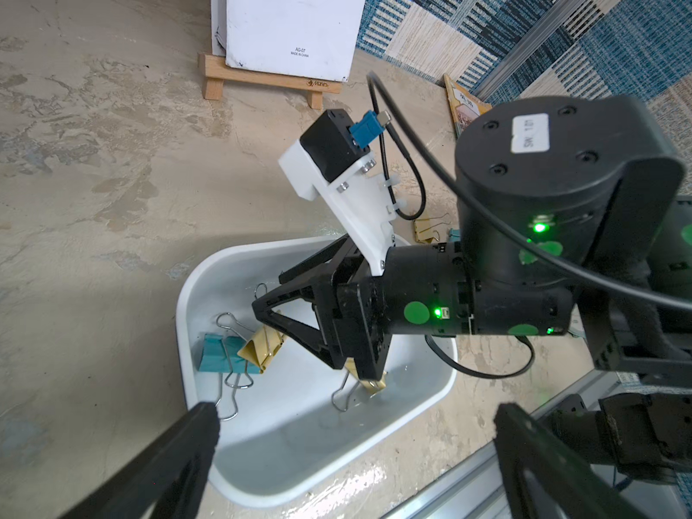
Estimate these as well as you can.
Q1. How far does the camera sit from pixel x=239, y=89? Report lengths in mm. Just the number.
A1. 397

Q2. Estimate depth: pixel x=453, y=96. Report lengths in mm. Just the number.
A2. 728

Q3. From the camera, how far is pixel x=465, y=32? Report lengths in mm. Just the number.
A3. 667

